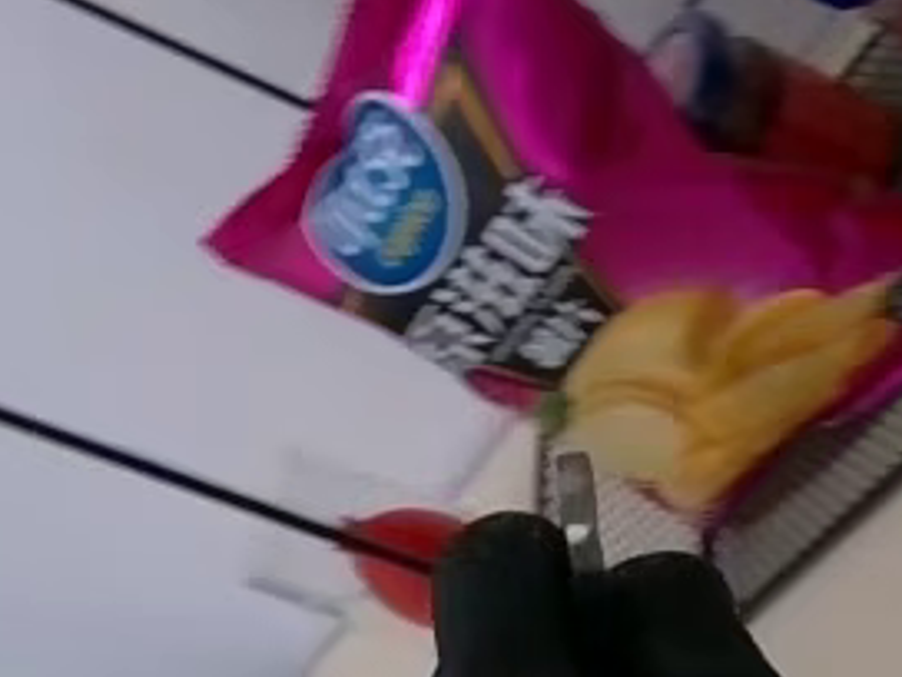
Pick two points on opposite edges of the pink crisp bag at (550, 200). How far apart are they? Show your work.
Physical span ≈ 17.7 cm
Endpoints: (338, 50), (850, 413)
Span in pixels = √((850 - 338)² + (413 - 50)²) = 628 px
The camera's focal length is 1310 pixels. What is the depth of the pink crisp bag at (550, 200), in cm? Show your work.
Distance from the camera = focal length × physical span / span in pixels = 1310 × 17.7 / 628 = 36.9 cm
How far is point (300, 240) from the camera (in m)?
0.388
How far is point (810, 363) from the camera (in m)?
0.358
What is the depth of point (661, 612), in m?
0.086
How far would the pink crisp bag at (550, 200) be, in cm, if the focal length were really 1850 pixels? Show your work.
Distance from the camera = focal length × physical span / span in pixels = 1850 × 17.7 / 628 = 52.1 cm
